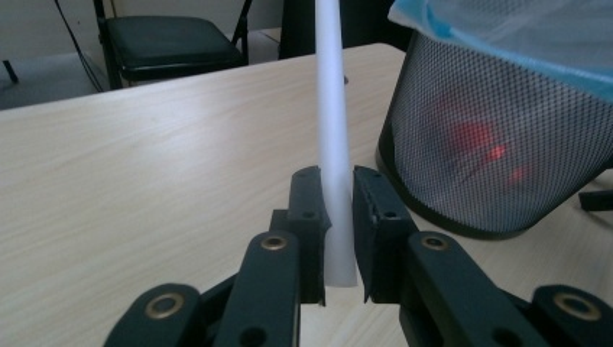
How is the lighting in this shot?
The lighting is fairly dim, with a soft sheen on the tabletop.

camera to the surface at <161, 259> distance pls
(Unit: m)
0.232 metres.

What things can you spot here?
Gripper, white tube, table, mesh bin, plastic liner, chair

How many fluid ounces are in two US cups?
16 fluid ounces

what is distance of the tube near <336, 166> to the camera
(Unit: m)
0.104 metres.

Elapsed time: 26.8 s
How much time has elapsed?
The elapsed time is 26.8 seconds.

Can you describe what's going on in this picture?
A black gripper is holding a long white rod or tube upright over a light wooden table. To the right is a dark mesh bin with a blue-edged plastic liner and something red inside. A black chair stands in the background.

